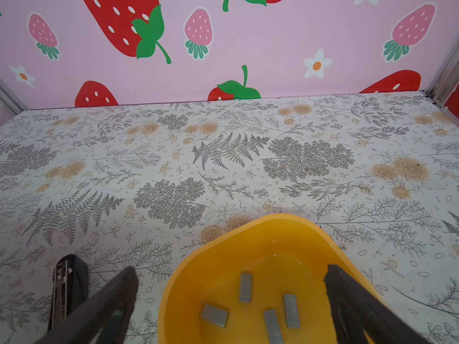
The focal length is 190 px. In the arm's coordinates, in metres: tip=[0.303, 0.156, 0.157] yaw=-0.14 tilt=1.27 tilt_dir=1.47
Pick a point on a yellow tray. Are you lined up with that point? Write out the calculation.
Yellow tray: pixel (186, 274)
Where the gripper would land if it went straight down: (248, 329)
Offset right in the image ~ -0.052 m
Offset up in the image ~ 0.033 m
Image right, in the arm's axes = (cos(yaw), sin(yaw)) = (cos(-0.14), sin(-0.14)) = (0.990, -0.140)
Image up, in the arm's axes = (-sin(yaw), cos(yaw)) = (0.140, 0.990)
Move = offset right * image right + offset up * image up = -0.052 * (0.990, -0.140) + 0.033 * (0.140, 0.990) = (-0.047, 0.040) m
Goal = tip + move = (0.303, 0.156) + (-0.047, 0.040) = (0.256, 0.196) m
Distance to move = sqrt((-0.047)**2 + 0.040**2) = 0.062 m
Lined up (within 0.02 m)? 0.062 >= 0.02, so no
